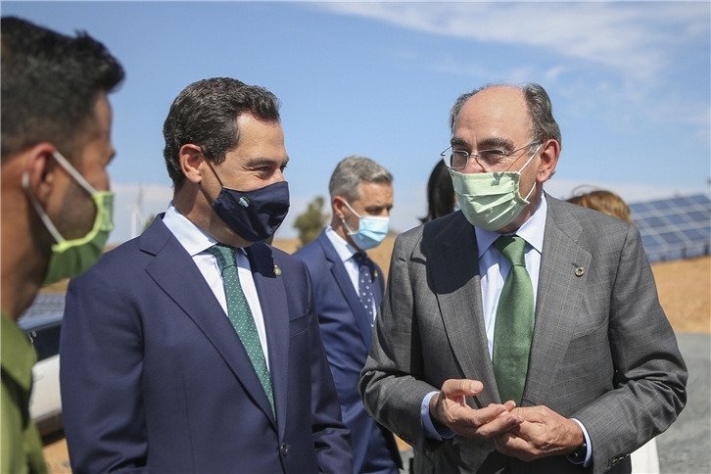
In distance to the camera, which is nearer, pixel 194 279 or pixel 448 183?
pixel 194 279

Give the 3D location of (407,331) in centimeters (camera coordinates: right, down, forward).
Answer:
(21, 39, 313)

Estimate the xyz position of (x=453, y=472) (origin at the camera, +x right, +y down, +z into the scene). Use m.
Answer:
(0.38, 0.92, 2.98)

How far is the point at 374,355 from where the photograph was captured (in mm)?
3240

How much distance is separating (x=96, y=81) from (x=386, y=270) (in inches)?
1348

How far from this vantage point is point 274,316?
2.81m

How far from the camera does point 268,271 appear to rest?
2.96m

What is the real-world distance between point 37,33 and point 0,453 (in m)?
0.87

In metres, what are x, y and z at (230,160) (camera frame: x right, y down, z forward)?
(-0.47, -0.29, 2.87)

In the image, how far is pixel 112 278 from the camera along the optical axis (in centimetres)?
255

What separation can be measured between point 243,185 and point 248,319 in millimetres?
511

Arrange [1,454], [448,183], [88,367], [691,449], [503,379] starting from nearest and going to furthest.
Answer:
[1,454]
[88,367]
[503,379]
[448,183]
[691,449]

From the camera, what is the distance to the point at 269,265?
300cm

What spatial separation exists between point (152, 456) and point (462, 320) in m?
1.25

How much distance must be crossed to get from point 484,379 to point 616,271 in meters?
0.66

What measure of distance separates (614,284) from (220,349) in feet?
4.96

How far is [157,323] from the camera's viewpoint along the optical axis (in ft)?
8.27

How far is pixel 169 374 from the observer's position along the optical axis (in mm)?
2480

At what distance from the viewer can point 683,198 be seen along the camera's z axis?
33.8m

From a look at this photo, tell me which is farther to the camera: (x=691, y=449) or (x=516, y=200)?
(x=691, y=449)

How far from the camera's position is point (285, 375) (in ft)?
8.87

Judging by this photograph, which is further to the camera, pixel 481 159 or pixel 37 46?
pixel 481 159

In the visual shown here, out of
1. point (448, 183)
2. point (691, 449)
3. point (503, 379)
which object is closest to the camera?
point (503, 379)
